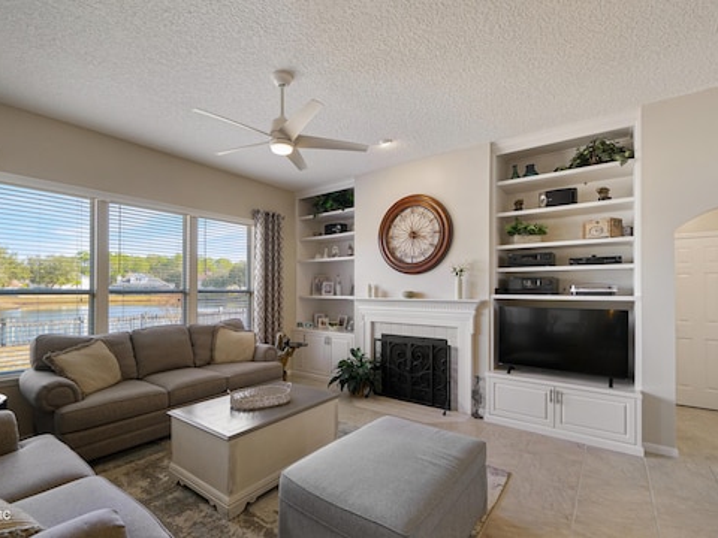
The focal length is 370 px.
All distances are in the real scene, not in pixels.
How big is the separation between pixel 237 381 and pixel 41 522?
2328 millimetres

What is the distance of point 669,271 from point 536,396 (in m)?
1.52

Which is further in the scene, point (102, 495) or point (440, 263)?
point (440, 263)

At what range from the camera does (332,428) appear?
9.41ft

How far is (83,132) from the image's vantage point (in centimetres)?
348

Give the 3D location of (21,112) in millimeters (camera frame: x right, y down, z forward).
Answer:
(-2936, -1359, 3109)

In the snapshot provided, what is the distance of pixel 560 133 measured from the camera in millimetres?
3550

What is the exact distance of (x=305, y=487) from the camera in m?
1.65

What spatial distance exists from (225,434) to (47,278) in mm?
2591

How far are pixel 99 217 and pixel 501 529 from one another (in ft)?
14.0

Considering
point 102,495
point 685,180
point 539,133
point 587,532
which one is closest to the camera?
point 102,495

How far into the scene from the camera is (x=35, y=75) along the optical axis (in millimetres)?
2572

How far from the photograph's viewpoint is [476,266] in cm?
396

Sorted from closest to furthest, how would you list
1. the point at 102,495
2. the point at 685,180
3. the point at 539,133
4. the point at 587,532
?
the point at 102,495 < the point at 587,532 < the point at 685,180 < the point at 539,133

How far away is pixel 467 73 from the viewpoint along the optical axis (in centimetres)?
260

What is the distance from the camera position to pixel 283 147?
99.3 inches

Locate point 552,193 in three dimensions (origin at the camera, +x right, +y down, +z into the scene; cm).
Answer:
(192, -75, 368)

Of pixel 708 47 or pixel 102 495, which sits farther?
pixel 708 47

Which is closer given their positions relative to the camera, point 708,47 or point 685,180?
point 708,47

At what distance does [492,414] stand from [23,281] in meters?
4.56

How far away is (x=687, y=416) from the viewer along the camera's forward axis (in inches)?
154

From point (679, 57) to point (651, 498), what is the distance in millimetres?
2873

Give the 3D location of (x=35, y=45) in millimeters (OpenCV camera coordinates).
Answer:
(-2030, -1401, 2242)
